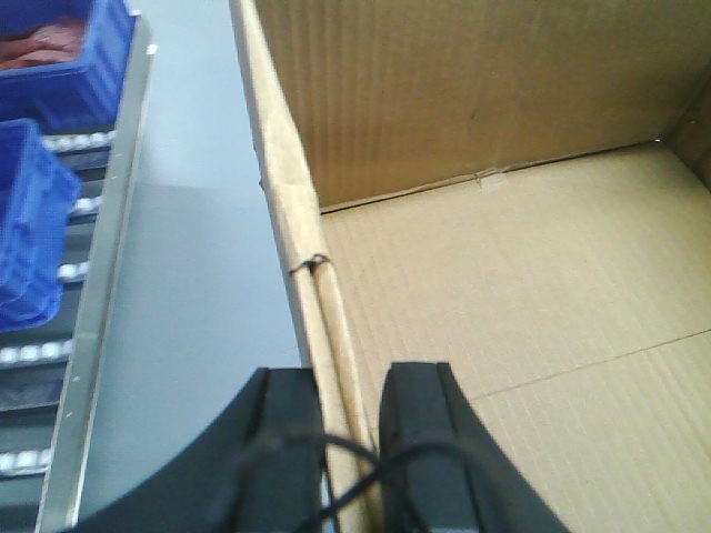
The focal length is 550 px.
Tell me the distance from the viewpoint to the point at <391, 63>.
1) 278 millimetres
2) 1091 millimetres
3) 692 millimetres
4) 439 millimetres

1)

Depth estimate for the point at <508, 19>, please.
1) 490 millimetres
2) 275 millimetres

2)

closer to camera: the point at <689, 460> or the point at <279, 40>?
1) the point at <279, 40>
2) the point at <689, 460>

1)

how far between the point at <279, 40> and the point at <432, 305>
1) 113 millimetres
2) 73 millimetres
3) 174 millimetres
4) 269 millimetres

3)

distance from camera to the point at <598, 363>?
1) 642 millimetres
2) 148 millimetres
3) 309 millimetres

3)

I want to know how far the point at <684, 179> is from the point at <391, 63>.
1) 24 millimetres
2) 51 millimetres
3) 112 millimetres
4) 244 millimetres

4)

